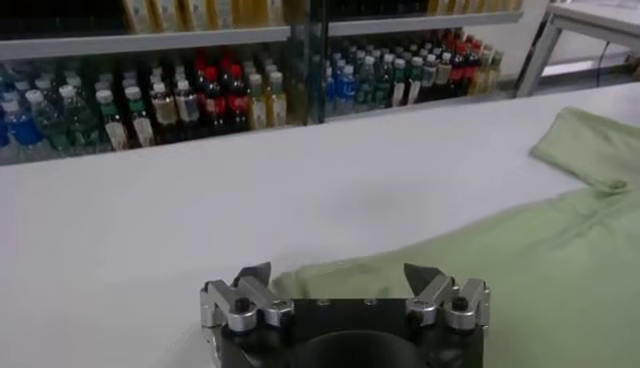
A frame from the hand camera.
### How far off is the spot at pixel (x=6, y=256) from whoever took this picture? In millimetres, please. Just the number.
237

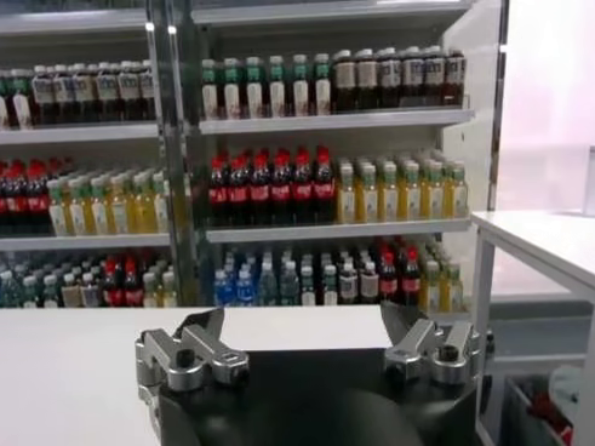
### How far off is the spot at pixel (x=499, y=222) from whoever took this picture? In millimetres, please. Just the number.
1047

